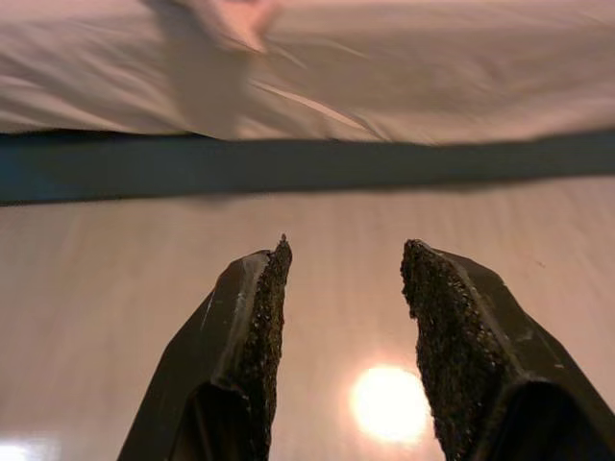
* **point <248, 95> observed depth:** 64.1 centimetres.
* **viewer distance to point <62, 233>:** 87.2 centimetres.
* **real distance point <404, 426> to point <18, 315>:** 78.3 centimetres.
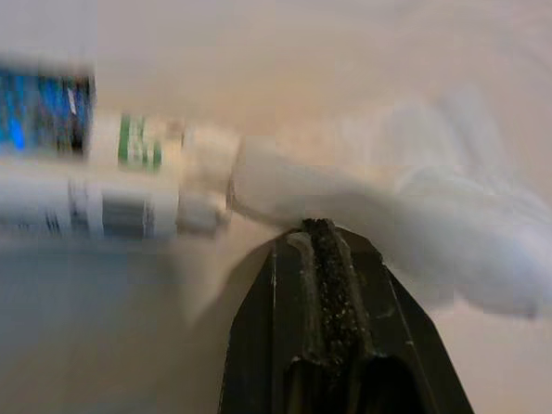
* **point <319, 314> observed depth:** 6.2 centimetres.
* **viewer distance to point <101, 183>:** 7.3 centimetres.
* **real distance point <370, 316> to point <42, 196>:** 6.3 centimetres.
